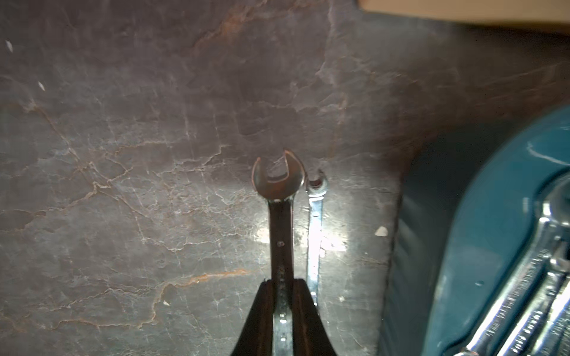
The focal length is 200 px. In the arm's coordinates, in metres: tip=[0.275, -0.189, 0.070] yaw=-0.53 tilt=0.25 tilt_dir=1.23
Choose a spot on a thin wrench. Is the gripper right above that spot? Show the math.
Thin wrench: pixel (315, 231)
Spot straight below the gripper: (283, 289)
Error right in the image ~ 0.022 m
Error up in the image ~ -0.002 m
Image right, in the arm's axes = (cos(yaw), sin(yaw)) = (cos(-0.53), sin(-0.53)) = (0.863, -0.506)
Image up, in the arm's axes = (-sin(yaw), cos(yaw)) = (0.506, 0.863)
Move = error right * image right + error up * image up = 0.022 * (0.863, -0.506) + (-0.002) * (0.506, 0.863) = (0.018, -0.013) m
Target = tip + move = (0.275, -0.189) + (0.018, -0.013) = (0.293, -0.202) m
Distance to move = sqrt(0.018**2 + (-0.013)**2) = 0.022 m
Lined up (within 0.02 m)? 0.022 >= 0.02, so no
